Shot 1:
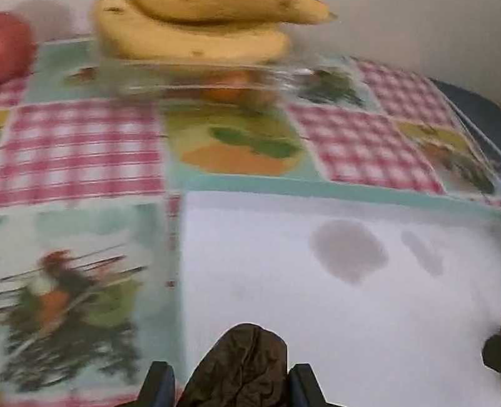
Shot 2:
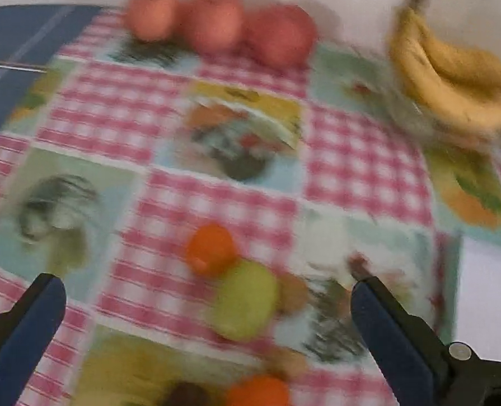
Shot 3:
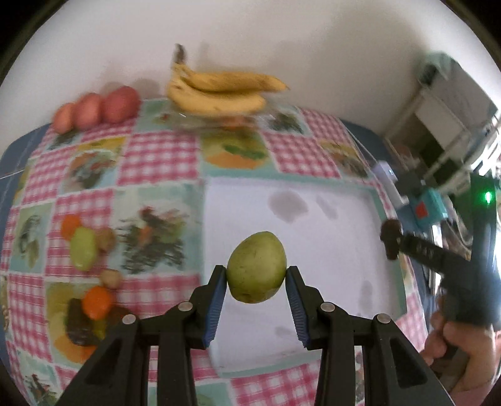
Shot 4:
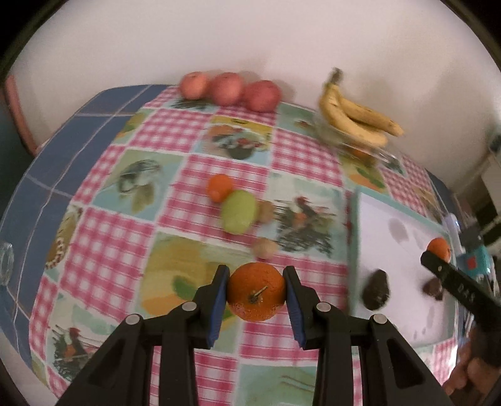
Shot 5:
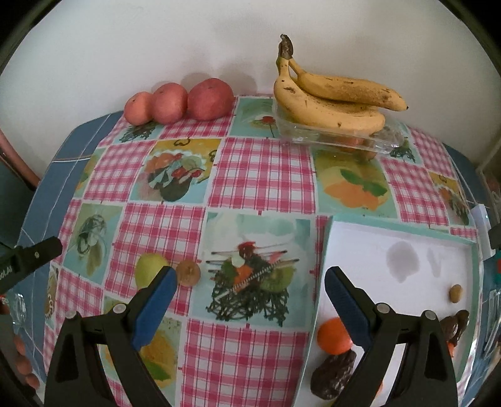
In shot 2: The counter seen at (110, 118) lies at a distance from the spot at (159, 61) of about 10.4 centimetres.
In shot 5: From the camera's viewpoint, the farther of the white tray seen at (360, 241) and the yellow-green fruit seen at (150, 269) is the white tray.
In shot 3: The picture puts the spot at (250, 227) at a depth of 24.2 centimetres.
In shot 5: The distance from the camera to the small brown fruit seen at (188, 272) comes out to 17.2 centimetres.
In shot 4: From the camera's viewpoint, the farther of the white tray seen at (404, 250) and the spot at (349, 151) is the spot at (349, 151).
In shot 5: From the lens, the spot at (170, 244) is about 20.8 centimetres away.
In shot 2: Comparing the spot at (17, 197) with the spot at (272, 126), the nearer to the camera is the spot at (17, 197).
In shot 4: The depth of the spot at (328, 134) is 31.0 centimetres.
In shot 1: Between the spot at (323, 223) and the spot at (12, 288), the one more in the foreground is the spot at (12, 288).
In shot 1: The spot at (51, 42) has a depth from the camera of 37.6 centimetres.
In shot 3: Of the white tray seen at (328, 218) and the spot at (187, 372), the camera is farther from the white tray seen at (328, 218).
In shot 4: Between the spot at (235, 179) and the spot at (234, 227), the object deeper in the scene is the spot at (235, 179).
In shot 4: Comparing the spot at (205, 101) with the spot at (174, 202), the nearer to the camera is the spot at (174, 202).
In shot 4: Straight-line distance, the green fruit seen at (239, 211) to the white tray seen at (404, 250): 28.6 centimetres.
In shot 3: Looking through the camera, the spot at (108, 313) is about 13.6 centimetres away.
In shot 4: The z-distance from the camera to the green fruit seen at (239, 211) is 20.6 centimetres.
